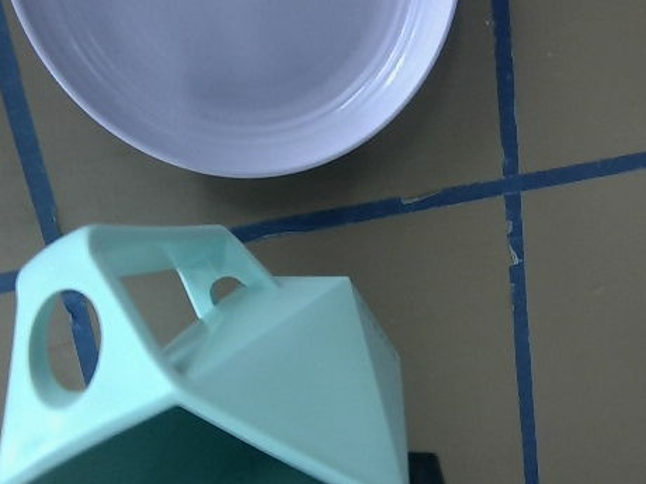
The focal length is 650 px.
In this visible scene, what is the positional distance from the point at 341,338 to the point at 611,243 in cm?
25.6

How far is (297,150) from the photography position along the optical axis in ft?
1.043

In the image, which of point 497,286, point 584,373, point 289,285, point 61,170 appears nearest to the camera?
point 289,285

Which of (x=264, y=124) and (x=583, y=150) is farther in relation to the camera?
(x=583, y=150)

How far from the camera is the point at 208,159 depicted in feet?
1.009

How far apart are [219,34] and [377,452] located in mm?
230

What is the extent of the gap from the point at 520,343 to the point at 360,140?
16.6 centimetres

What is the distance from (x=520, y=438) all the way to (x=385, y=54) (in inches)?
9.78

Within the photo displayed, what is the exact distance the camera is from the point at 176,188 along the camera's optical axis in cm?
32.9

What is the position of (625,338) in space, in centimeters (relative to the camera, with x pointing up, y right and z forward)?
(-6.1, 18.9, 40.1)

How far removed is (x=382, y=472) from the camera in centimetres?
14.0

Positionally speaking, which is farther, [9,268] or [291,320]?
[9,268]

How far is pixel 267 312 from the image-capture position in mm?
192

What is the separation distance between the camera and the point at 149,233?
19.6cm

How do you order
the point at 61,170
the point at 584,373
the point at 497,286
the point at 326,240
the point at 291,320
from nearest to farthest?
the point at 291,320, the point at 61,170, the point at 326,240, the point at 497,286, the point at 584,373

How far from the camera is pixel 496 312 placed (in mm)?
379

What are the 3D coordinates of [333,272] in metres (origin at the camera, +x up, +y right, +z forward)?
(-0.017, 0.006, 0.355)

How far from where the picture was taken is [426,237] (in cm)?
36.0

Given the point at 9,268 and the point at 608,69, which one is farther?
the point at 608,69

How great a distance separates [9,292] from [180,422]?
7.01 inches

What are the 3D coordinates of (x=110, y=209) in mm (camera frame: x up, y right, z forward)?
(16, -105, 325)

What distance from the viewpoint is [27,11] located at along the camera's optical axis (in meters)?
0.278

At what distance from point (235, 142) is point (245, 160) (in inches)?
0.43
